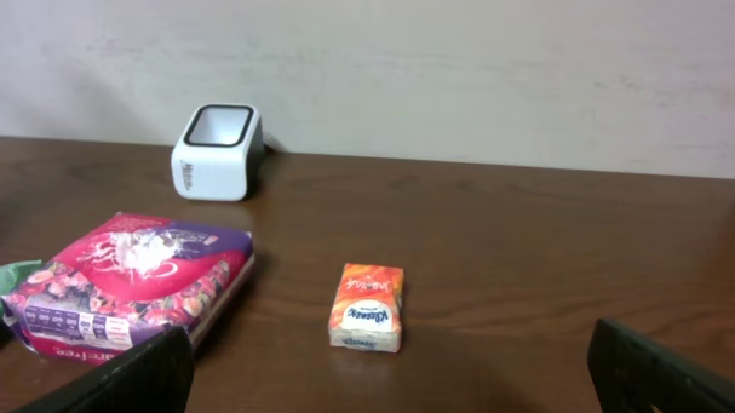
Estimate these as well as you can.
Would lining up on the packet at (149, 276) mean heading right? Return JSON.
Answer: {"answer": false}
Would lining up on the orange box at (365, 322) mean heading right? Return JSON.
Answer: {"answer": false}
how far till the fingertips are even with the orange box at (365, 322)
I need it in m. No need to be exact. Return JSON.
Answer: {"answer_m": 0.16}
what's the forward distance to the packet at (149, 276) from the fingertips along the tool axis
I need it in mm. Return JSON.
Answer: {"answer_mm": 160}
